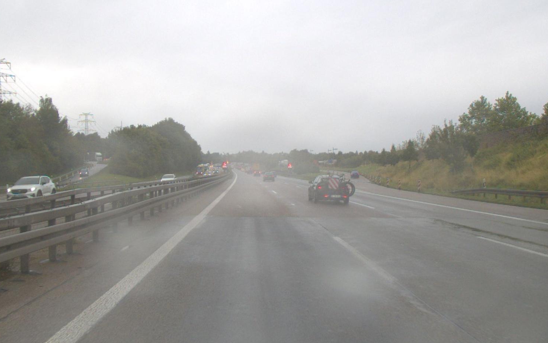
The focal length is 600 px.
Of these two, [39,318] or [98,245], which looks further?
[98,245]

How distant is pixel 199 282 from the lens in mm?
8195

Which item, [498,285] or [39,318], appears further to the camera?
[498,285]

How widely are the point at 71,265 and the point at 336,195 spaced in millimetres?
22044

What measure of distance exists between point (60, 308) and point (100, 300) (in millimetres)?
508

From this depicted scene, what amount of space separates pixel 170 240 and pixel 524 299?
25.7 feet

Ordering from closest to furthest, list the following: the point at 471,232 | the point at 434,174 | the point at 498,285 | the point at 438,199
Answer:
the point at 498,285, the point at 471,232, the point at 438,199, the point at 434,174

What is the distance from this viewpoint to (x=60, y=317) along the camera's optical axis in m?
6.12

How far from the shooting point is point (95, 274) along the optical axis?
8.82m

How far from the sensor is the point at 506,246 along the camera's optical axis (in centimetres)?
1204

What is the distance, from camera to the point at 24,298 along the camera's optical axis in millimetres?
7266

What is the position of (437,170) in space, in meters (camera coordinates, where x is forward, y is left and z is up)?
(70.66, -19.22, 0.09)

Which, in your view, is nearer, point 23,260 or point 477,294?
point 477,294

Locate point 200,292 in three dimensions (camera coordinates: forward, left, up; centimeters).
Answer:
(737, 91, -142)

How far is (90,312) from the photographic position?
646 cm

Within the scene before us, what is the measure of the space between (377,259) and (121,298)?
471cm

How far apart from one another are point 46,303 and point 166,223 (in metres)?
10.2

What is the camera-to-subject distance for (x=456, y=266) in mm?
9469

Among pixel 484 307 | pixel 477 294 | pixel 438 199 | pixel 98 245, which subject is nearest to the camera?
pixel 484 307

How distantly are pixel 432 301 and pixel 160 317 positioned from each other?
3.15 metres

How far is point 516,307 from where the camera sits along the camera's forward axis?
669cm

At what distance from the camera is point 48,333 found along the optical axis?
5523 millimetres

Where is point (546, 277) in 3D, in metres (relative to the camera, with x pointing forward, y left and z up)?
(8.64, -3.91, -1.44)
